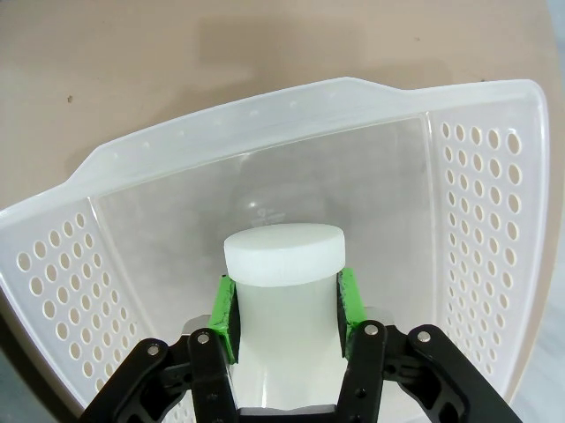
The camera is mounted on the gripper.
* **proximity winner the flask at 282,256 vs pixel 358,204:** The flask at 282,256.
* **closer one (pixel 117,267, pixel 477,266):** Pixel 477,266.
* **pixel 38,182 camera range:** 6.0 inches.
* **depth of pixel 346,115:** 3.1 inches.
